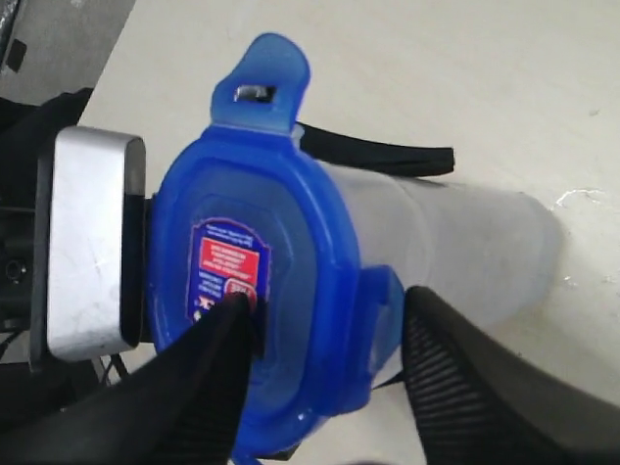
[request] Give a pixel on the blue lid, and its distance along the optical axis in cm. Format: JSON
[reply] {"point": [302, 243], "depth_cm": 10.5}
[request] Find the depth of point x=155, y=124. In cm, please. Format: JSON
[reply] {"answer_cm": 46.5}
